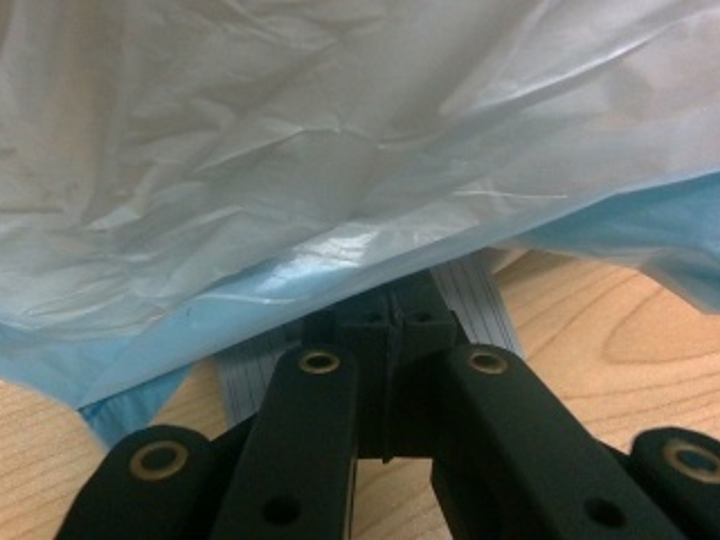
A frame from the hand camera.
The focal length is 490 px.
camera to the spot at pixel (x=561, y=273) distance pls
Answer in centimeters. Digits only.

13.9

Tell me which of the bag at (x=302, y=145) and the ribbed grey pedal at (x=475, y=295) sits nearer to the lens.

bag

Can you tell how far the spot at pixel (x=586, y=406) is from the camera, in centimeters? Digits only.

12.1

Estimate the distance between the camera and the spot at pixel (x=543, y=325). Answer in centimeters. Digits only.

13.1

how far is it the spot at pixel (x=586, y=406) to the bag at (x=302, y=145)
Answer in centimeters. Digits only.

10.1

